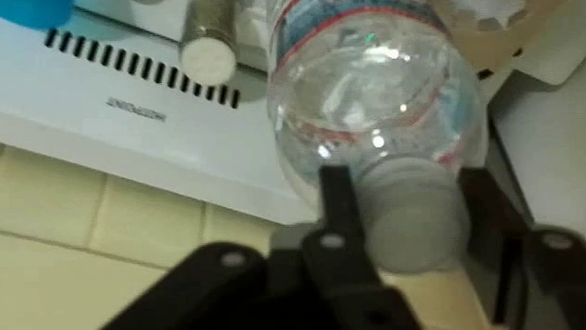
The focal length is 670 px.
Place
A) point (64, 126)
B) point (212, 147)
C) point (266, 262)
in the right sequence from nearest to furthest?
point (266, 262) < point (64, 126) < point (212, 147)

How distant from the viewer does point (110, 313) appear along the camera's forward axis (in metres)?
0.449

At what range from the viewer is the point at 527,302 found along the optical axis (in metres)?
0.124

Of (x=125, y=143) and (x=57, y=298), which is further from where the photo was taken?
(x=125, y=143)

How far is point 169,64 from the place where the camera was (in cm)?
54.8

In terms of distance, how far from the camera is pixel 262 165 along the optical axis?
0.545m

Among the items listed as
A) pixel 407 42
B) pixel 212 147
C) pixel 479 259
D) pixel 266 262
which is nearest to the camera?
pixel 266 262

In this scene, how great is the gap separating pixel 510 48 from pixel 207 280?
1.214 feet

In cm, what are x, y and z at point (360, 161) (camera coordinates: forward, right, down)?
(17.3, 1.7, -0.1)

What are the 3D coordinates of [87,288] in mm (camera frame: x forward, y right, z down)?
(455, -138, 83)

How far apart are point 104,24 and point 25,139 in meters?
0.115

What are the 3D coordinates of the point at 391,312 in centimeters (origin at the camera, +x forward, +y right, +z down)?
(9.9, 1.4, 2.1)

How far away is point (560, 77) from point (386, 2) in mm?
450

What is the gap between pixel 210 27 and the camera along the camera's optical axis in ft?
1.554

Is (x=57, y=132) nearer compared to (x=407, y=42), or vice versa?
(x=407, y=42)

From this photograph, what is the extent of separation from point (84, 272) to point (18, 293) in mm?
43

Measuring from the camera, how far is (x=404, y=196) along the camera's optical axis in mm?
154

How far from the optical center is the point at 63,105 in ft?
1.631

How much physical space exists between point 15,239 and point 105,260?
63mm

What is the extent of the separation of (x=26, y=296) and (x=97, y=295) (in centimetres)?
4.5

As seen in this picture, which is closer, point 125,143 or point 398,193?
point 398,193

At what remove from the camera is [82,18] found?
0.533 m

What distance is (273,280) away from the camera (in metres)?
0.124
